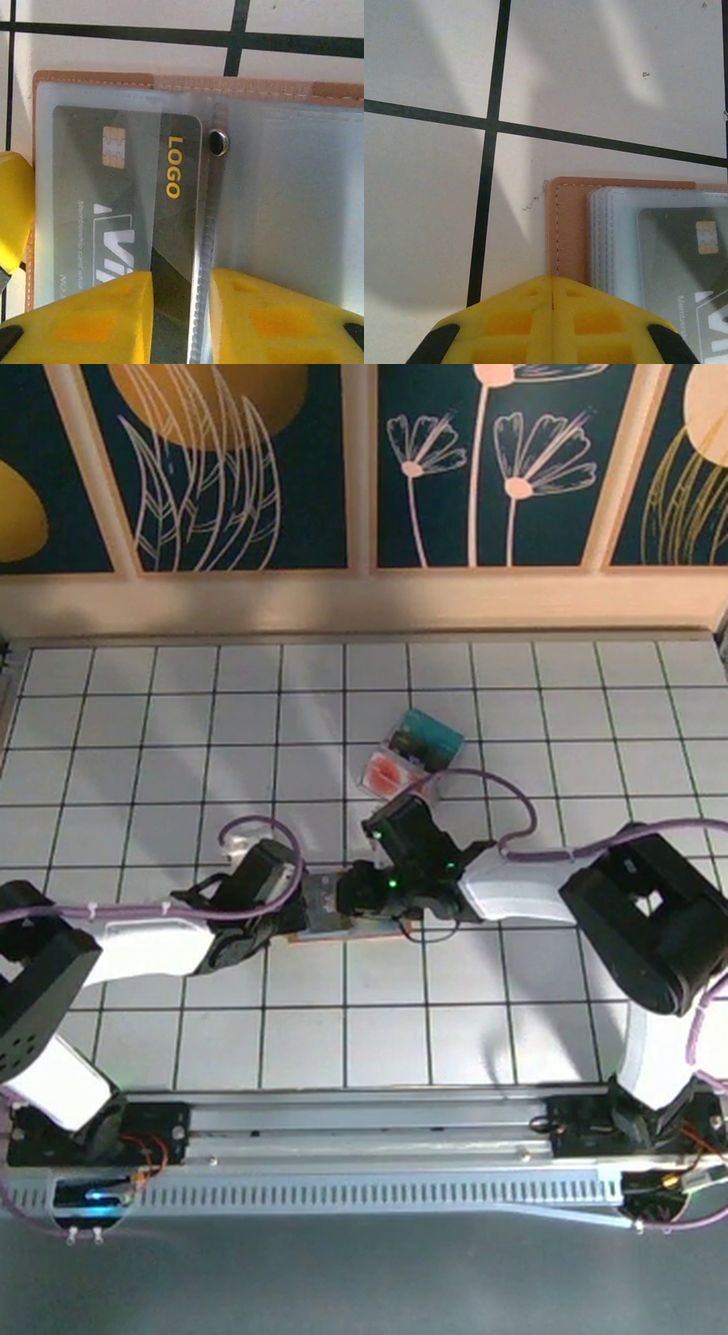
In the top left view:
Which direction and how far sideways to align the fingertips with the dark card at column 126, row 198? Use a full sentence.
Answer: For the fingers to line up with the dark card at column 126, row 198, the hand should shift 1.5cm left.
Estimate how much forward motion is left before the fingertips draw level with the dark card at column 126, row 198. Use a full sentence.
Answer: In the pointing direction, the distance still to close between the jaws and the dark card at column 126, row 198 is 2.2cm.
